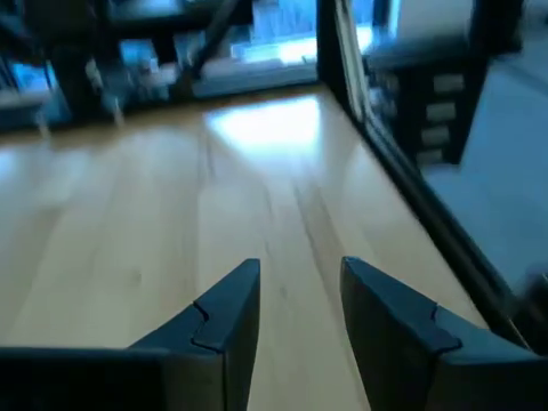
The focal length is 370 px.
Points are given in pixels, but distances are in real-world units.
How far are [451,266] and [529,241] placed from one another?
131.2 centimetres

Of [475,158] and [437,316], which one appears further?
[475,158]

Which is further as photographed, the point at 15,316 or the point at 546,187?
the point at 546,187

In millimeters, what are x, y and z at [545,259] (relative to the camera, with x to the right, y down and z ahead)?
(911, 183, 1284)

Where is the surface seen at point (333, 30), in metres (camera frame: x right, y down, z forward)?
(0.077, -0.229, 0.488)

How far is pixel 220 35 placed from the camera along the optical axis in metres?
0.487

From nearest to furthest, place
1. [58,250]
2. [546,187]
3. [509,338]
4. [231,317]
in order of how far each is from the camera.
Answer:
[231,317] < [509,338] < [58,250] < [546,187]

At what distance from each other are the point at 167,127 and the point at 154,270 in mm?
248

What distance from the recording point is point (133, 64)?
602 mm

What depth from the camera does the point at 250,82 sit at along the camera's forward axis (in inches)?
21.11

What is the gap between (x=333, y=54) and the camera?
1.655 feet

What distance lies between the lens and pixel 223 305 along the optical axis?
0.239 ft

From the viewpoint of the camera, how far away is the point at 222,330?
63 millimetres

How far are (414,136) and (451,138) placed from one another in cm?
6.3

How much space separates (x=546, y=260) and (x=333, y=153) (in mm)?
1236

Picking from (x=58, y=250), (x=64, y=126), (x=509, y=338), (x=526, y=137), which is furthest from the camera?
(x=526, y=137)

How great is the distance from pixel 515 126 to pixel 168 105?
6.531 ft

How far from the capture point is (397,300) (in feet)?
0.249

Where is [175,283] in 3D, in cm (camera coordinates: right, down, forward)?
(-7.9, 6.2, 29.0)

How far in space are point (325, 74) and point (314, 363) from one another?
416 millimetres

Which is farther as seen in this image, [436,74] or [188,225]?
[436,74]

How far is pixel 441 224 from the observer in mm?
311

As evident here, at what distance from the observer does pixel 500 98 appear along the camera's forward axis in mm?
2172
